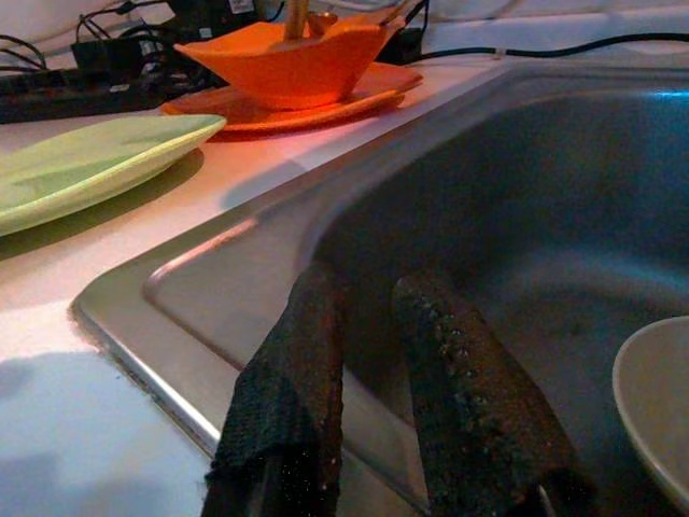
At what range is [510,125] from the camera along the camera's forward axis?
33.7cm

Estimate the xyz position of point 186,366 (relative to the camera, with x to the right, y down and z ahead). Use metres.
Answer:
(-0.047, 0.033, 0.125)

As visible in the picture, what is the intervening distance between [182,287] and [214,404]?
0.208 ft

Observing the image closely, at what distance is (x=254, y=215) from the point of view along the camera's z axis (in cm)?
20.9

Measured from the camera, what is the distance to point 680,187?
0.341 metres

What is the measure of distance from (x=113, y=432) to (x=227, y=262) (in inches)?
3.05

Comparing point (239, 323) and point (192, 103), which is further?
point (192, 103)

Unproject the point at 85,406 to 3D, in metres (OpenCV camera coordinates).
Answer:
(-0.074, 0.044, 0.121)

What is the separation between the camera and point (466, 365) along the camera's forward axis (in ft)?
0.213

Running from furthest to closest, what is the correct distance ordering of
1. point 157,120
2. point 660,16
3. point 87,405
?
point 660,16 → point 157,120 → point 87,405

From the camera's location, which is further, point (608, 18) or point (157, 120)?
point (608, 18)

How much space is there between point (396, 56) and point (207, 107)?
23.7 cm

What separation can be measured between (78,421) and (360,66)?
12.62 inches

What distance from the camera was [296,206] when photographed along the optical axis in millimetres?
217

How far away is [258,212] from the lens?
0.211 meters

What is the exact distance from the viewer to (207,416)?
4.31 inches

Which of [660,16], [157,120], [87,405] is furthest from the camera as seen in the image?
[660,16]

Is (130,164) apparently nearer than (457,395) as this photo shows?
No

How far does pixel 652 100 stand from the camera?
328mm

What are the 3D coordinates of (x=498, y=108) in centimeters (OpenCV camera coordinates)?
(12.1, -11.4, 33.7)

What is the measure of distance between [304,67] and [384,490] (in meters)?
0.309

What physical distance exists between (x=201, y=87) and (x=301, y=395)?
0.548 m

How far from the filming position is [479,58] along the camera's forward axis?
1.526 ft
